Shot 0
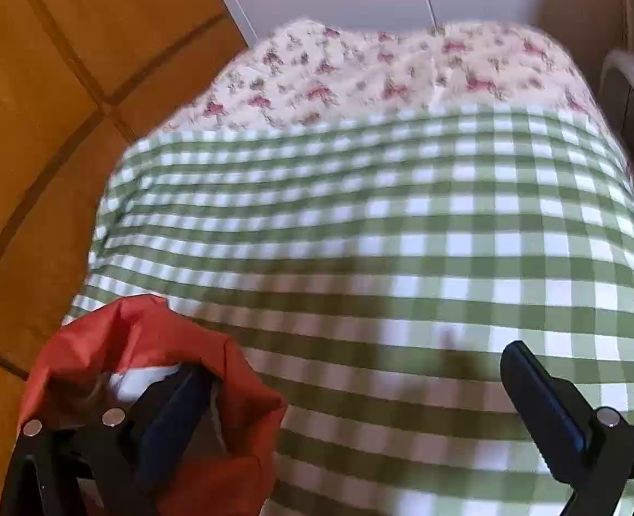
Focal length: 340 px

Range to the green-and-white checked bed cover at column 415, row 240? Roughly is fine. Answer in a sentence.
In camera coordinates, the green-and-white checked bed cover at column 415, row 240 has a depth of 21cm.

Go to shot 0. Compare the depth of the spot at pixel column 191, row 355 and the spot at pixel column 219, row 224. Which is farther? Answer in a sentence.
Of the spot at pixel column 191, row 355 and the spot at pixel column 219, row 224, the one farther from the camera is the spot at pixel column 219, row 224.

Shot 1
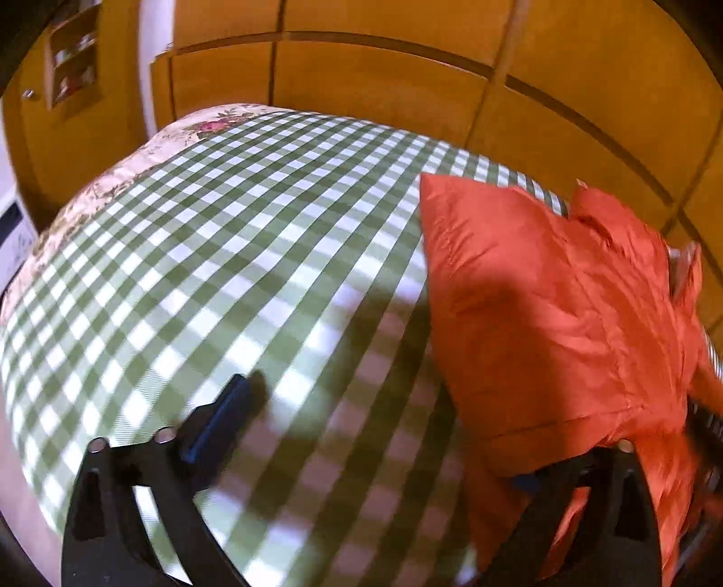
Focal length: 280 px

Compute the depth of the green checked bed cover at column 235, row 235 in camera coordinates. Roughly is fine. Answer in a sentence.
The green checked bed cover at column 235, row 235 appears at a camera distance of 16cm.

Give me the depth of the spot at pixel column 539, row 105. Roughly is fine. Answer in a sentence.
From where the picture was taken, the spot at pixel column 539, row 105 is about 27cm away.

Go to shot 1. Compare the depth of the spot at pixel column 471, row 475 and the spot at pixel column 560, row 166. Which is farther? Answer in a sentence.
Of the two, the spot at pixel column 471, row 475 and the spot at pixel column 560, row 166, the farther is the spot at pixel column 560, row 166.

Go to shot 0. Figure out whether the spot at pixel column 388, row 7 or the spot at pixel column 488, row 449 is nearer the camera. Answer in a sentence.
Of the spot at pixel column 488, row 449 and the spot at pixel column 388, row 7, nearest the camera position is the spot at pixel column 488, row 449.

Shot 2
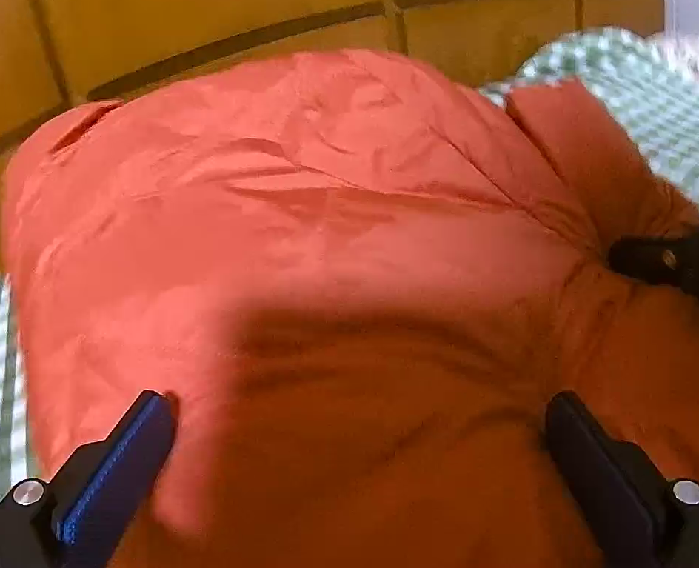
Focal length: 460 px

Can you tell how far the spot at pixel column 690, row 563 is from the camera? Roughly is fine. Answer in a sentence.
The camera is separated from the spot at pixel column 690, row 563 by 4cm.

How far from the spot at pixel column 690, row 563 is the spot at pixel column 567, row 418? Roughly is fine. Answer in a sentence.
The spot at pixel column 690, row 563 lies at a distance from the spot at pixel column 567, row 418 of about 5cm.

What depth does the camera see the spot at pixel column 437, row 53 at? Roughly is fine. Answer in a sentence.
The spot at pixel column 437, row 53 sits 55cm from the camera.

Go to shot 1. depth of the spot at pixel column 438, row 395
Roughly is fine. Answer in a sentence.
The camera sees the spot at pixel column 438, row 395 at a depth of 13cm.

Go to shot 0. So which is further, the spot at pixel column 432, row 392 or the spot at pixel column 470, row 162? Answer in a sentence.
Seen from the camera, of the spot at pixel column 432, row 392 and the spot at pixel column 470, row 162 the further one is the spot at pixel column 470, row 162.

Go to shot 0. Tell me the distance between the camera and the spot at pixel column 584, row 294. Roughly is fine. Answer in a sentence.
The z-distance from the camera to the spot at pixel column 584, row 294 is 15cm.

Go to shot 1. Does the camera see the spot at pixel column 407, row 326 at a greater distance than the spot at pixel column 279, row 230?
No

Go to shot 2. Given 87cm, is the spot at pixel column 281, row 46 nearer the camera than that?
Yes

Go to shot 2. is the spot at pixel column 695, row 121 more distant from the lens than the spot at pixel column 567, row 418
Yes

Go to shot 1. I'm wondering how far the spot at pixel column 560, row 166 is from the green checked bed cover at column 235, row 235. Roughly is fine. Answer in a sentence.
distance from the green checked bed cover at column 235, row 235 to the spot at pixel column 560, row 166 is roughly 47cm

